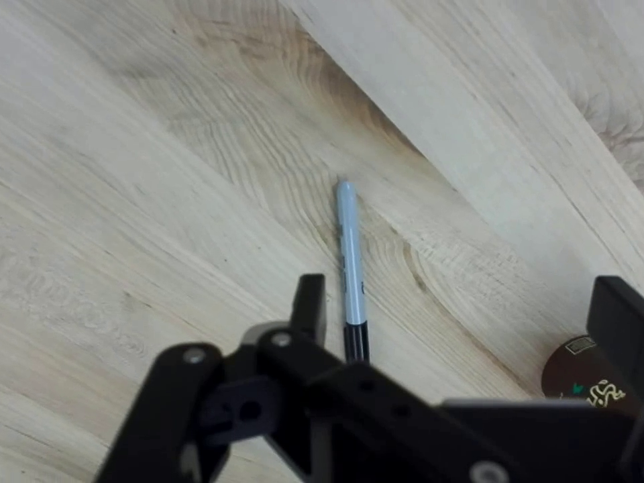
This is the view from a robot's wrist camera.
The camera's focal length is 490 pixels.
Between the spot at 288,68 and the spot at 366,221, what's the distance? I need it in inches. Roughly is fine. 4 in
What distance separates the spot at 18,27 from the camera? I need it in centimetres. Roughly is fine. 24 cm
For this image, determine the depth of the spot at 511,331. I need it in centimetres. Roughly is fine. 32 cm
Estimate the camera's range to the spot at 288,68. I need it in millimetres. 257 mm
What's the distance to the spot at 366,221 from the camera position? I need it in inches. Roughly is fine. 11 in
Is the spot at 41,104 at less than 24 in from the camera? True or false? True
